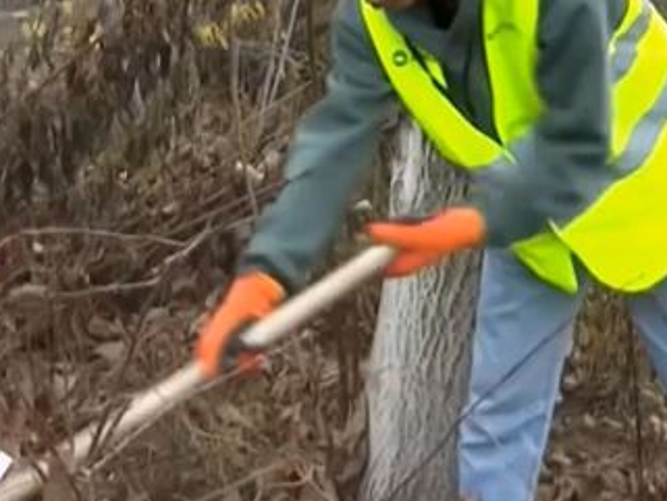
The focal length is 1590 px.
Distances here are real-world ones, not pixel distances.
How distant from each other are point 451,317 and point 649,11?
2.63 ft

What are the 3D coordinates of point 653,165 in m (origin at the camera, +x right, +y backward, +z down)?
(0.48, -2.39, -0.13)

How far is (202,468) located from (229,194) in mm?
949

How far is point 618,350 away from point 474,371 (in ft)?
3.62

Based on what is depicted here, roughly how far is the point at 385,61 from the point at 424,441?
99cm

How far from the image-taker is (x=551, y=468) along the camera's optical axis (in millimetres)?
3643

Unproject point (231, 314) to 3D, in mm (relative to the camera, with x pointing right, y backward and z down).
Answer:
(-131, -2053, 83)

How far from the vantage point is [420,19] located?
7.16ft

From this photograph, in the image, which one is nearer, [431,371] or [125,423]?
[125,423]

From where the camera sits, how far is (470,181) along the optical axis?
273 cm

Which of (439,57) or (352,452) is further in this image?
(352,452)

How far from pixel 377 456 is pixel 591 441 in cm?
87

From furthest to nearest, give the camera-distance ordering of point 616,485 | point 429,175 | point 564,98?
point 616,485, point 429,175, point 564,98

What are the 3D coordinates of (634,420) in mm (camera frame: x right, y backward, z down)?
(675, -3578, 380)

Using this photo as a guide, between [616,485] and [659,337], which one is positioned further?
[616,485]

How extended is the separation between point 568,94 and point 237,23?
8.72 ft

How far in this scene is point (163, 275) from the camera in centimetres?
332

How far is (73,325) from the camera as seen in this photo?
3.53 meters

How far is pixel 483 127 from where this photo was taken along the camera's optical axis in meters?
2.31

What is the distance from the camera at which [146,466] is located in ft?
10.5

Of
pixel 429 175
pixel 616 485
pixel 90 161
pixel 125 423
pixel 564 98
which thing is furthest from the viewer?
pixel 90 161

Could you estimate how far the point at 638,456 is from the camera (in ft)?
10.8

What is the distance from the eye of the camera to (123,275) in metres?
3.98
